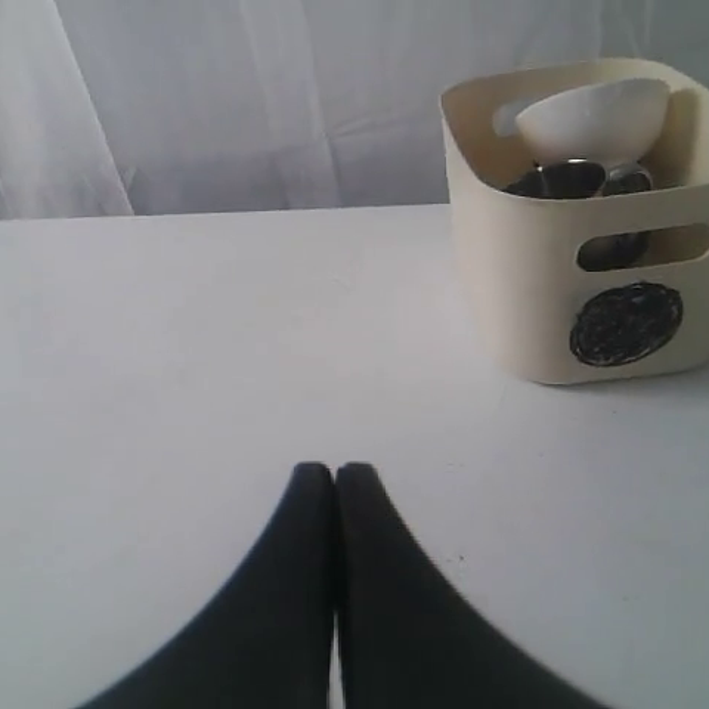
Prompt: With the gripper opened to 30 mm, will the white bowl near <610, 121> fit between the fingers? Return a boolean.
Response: False

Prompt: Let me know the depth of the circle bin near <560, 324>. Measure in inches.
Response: Around 17.3 in.

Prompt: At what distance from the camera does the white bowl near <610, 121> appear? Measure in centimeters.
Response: The depth is 49.7 cm.

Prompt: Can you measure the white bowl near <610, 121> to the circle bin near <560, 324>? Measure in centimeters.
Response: That's roughly 15.7 cm.

